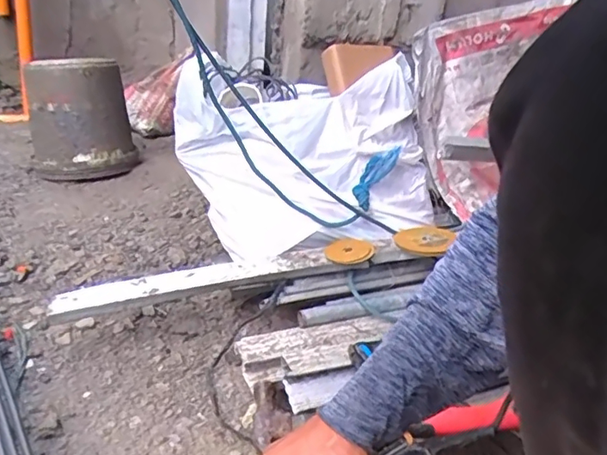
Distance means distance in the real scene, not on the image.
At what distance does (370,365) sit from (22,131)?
1803 millimetres

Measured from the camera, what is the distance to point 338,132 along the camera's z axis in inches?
36.24

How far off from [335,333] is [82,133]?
96.5 cm

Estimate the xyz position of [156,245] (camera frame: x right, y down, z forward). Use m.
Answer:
(-0.318, 0.038, 1.161)

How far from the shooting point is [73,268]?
104.1cm

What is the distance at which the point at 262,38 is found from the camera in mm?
1816

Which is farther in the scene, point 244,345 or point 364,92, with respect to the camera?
point 364,92

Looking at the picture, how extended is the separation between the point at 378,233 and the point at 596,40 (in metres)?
0.785

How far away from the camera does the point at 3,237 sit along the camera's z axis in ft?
3.682

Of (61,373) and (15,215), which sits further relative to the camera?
(15,215)

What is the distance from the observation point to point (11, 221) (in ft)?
3.927

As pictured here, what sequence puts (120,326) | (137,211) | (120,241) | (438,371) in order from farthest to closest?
(137,211), (120,241), (120,326), (438,371)

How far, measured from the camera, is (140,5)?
2.296 m

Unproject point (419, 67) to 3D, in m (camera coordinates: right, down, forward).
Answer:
(0.220, -0.303, 1.008)

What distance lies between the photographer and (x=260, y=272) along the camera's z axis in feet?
2.742

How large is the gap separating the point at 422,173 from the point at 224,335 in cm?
45.7

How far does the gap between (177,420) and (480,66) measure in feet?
2.867

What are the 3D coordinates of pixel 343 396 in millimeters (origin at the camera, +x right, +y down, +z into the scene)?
(34, 142, 449)

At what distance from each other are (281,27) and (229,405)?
0.708 m

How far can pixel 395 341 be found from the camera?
0.448 metres

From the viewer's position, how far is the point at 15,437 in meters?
0.669

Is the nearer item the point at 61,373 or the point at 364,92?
the point at 61,373

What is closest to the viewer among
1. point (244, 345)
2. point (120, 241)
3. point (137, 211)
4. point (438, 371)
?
point (438, 371)
